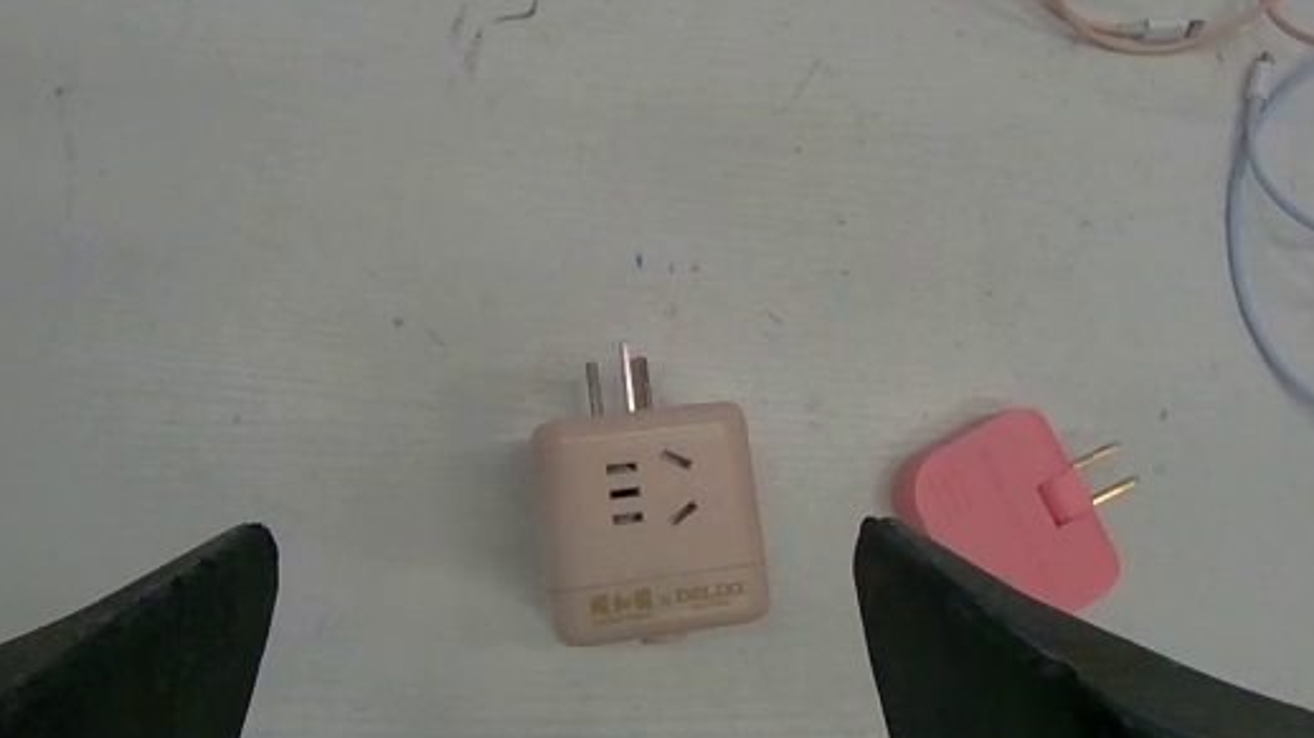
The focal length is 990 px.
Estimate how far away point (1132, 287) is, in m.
0.341
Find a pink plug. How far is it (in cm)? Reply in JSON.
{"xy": [1013, 505], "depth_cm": 30.7}
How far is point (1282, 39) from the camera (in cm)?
36.6
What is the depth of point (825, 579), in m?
0.311
